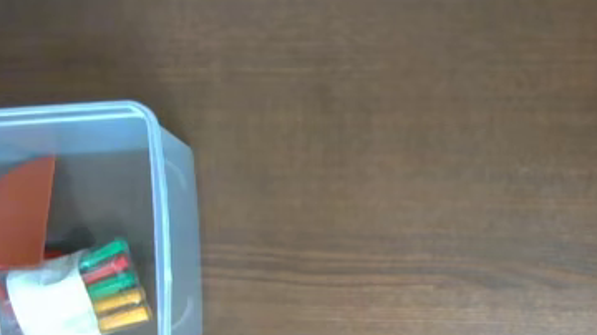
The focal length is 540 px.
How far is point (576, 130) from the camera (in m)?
0.442
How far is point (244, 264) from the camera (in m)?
0.443
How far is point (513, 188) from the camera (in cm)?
44.0
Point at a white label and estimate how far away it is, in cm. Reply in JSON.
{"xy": [45, 289], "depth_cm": 39.6}
